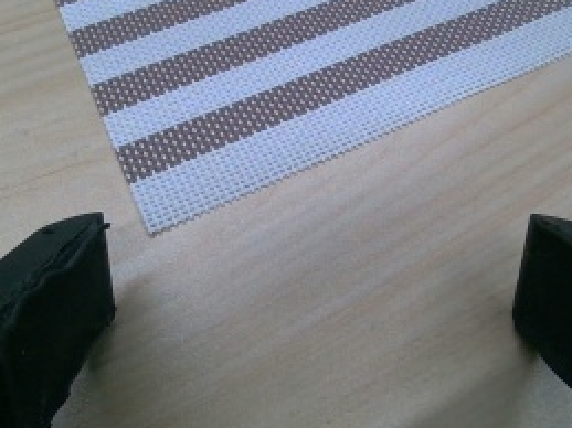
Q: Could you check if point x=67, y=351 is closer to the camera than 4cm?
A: Nope
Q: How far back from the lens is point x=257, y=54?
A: 13.6cm
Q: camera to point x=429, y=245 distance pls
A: 11.2cm
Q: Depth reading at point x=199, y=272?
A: 10.7cm
